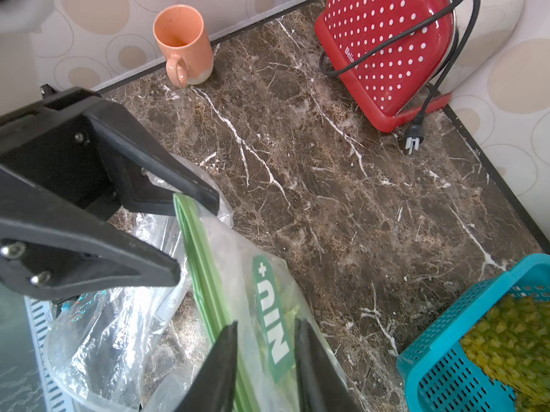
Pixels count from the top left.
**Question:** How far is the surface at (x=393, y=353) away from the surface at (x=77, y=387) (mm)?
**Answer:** 429 mm.

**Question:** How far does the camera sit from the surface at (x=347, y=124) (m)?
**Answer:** 0.465 m.

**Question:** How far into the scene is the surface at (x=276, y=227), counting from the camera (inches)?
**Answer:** 16.3 in.

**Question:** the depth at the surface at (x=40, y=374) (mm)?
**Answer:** 350 mm.

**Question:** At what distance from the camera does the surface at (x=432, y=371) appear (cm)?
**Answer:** 37.3 cm.

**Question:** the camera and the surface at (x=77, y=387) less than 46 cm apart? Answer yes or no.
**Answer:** Yes.

